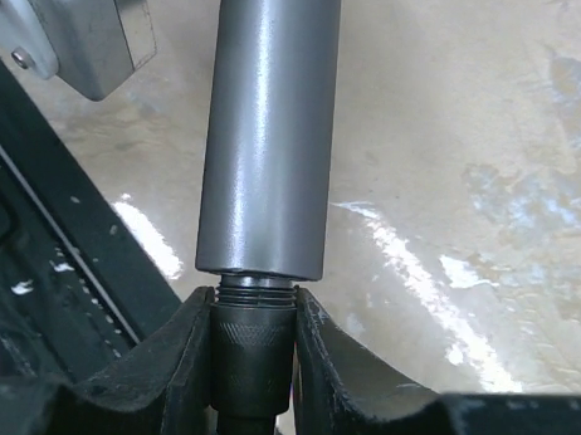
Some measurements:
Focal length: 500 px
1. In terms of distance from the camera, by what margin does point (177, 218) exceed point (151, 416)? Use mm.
247 millimeters behind.
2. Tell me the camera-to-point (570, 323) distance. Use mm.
288 millimeters or so.
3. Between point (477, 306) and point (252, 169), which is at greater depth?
Point (477, 306) lies farther out.
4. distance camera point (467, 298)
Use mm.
It's roughly 292 millimeters from the lens.
